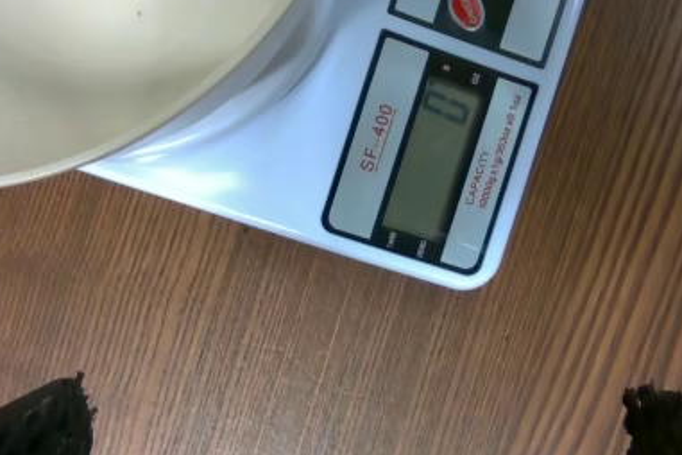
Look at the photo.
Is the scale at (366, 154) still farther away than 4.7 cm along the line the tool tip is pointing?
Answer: Yes
